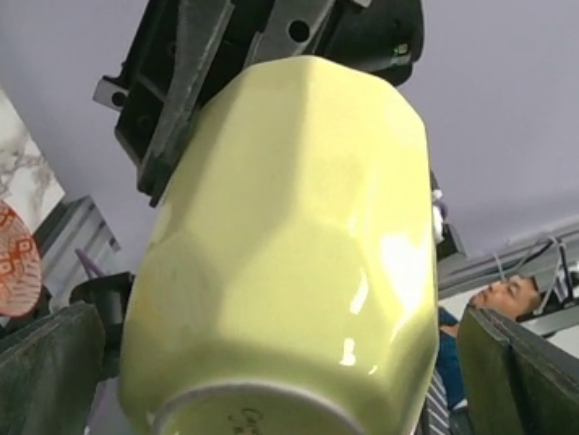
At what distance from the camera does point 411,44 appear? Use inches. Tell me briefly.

The camera sees point 411,44 at a depth of 12.9 inches.

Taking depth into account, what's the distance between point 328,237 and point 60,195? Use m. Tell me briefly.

The vector from point 328,237 to point 60,195 has a length of 0.774 metres.

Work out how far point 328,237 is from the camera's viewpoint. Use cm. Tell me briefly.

The camera is separated from point 328,237 by 13.5 centimetres.

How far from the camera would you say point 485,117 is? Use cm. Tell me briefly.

Point 485,117 appears at a camera distance of 83.1 centimetres.

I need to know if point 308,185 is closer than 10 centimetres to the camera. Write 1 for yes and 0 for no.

0

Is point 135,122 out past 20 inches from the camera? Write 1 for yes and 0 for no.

0

